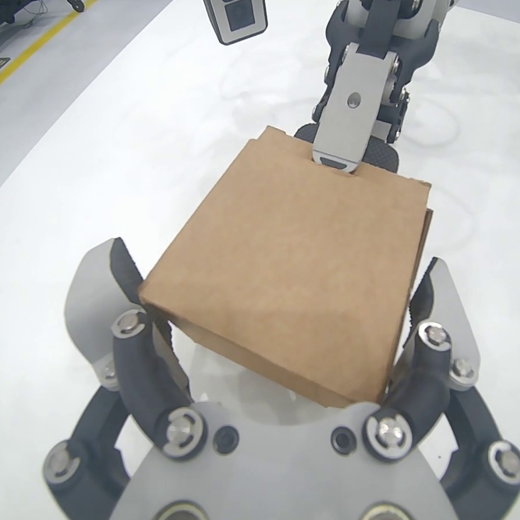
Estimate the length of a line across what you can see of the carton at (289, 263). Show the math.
Physical size ~ 8.4 cm
Opposite edges: (184, 225), (407, 305)
Size in the image = sqrt((407 - 184)**2 + (305 - 225)**2) = 237 px
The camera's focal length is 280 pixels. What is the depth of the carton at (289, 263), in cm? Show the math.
Distance = focal length * physical size / size in the image = 280 * 8.4 / 237 = 9.9 cm
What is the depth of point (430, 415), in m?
0.064
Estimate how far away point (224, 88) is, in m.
0.266
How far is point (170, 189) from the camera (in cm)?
20.6
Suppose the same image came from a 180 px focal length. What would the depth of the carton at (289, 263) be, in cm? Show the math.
Distance = focal length * physical size / size in the image = 180 * 8.4 / 237 = 6.4 cm
